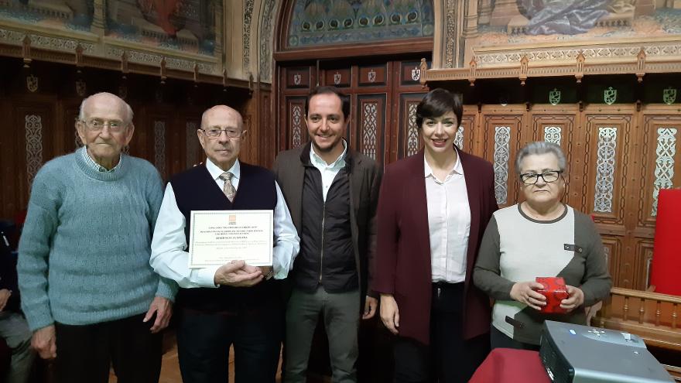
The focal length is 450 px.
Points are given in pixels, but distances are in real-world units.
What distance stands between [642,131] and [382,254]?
131 inches

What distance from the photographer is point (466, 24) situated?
463cm

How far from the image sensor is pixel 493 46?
4512mm

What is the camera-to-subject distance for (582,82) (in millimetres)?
4133

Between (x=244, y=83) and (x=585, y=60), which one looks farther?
(x=244, y=83)

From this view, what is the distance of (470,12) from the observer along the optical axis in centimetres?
461

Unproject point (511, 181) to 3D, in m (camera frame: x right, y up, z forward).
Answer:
(1.70, 0.10, 4.48)

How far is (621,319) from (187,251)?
222cm

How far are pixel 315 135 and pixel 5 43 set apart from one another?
9.82 ft

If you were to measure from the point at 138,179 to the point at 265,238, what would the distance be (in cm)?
59

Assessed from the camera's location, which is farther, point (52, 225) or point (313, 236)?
point (313, 236)

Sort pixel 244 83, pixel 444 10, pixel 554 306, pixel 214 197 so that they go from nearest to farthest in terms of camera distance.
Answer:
pixel 554 306
pixel 214 197
pixel 444 10
pixel 244 83

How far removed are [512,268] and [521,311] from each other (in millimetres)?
164

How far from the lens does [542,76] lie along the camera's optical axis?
4.07m

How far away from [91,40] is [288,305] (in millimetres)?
3618

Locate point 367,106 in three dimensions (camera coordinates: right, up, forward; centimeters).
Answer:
(34, 105, 554)

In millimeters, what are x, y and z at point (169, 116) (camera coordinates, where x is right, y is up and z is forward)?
(-1940, 854, 5129)

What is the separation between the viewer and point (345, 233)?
216 centimetres

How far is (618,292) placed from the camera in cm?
235

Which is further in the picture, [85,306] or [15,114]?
[15,114]

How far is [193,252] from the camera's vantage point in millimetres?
1739

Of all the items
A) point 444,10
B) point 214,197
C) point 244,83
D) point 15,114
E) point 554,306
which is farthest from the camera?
point 244,83

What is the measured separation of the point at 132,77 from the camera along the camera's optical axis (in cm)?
463
